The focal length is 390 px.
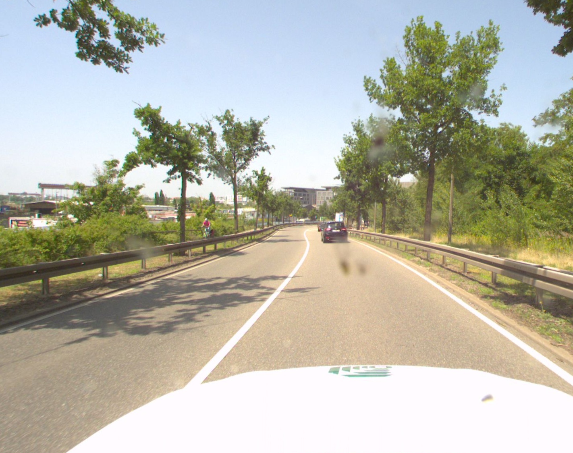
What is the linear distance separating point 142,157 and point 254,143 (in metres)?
13.4

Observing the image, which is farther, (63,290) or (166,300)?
(63,290)

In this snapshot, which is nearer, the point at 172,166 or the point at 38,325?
the point at 38,325

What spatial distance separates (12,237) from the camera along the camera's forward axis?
1403 cm

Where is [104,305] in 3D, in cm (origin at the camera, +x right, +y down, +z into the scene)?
(-333, 147, 819)

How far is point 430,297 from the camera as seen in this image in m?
7.41

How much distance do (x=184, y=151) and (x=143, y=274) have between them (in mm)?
7129

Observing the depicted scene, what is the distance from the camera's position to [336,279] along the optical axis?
10.2 metres

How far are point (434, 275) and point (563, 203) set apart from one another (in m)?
11.8

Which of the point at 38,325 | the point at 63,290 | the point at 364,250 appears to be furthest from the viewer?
the point at 364,250

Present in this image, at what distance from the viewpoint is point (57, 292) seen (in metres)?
9.13

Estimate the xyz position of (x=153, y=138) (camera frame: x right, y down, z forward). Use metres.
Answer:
(-5.30, -3.62, 17.38)

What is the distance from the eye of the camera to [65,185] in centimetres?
2394

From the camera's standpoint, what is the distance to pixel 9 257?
13307 mm

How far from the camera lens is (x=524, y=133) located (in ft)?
133

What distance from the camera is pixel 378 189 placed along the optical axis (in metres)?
28.8

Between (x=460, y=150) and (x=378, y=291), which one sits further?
(x=460, y=150)

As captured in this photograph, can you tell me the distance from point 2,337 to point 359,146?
23.8 metres

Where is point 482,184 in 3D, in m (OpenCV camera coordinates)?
(21.49, -4.47, 39.44)

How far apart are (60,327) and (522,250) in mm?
16684

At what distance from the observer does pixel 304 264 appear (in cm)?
1430

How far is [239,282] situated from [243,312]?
11.6 ft

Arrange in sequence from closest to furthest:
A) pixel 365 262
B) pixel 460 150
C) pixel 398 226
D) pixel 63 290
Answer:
1. pixel 63 290
2. pixel 365 262
3. pixel 460 150
4. pixel 398 226
